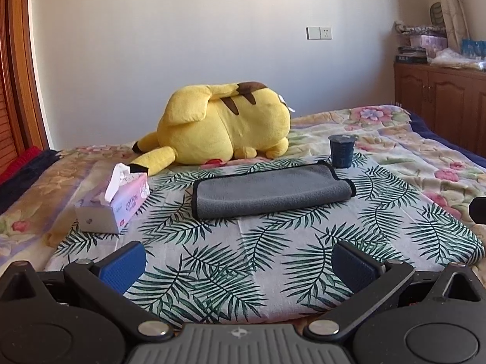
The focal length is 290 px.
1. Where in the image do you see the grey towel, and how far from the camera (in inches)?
(271, 193), 20 inches
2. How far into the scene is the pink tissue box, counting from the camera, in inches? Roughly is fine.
17
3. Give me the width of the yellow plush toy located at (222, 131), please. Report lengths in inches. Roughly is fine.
8
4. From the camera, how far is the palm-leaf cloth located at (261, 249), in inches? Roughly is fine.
15
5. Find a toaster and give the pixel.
not found
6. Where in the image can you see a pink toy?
not in view
